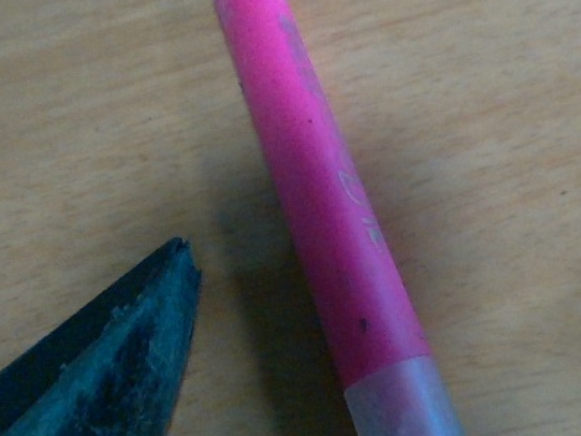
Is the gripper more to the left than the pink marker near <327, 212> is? no
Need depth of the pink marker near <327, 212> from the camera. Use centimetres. The depth is 9.9 cm.
